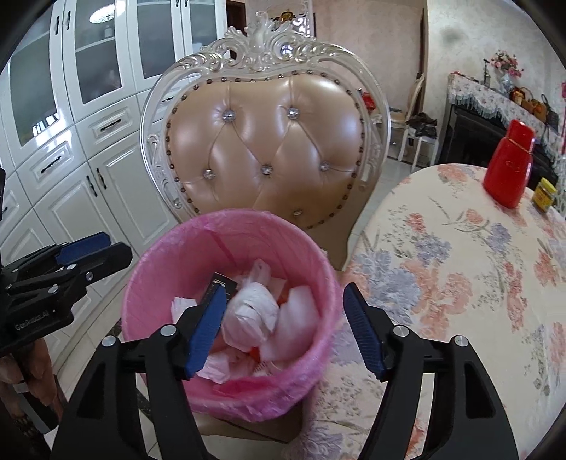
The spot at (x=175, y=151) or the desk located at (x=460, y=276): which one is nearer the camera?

the desk located at (x=460, y=276)

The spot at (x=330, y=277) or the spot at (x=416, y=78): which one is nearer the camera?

the spot at (x=330, y=277)

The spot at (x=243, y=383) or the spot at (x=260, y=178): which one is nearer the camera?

the spot at (x=243, y=383)

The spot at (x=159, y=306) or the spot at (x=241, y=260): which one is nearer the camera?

the spot at (x=159, y=306)

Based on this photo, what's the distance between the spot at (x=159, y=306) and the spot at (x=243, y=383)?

173 mm

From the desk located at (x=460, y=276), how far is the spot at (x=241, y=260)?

340 mm

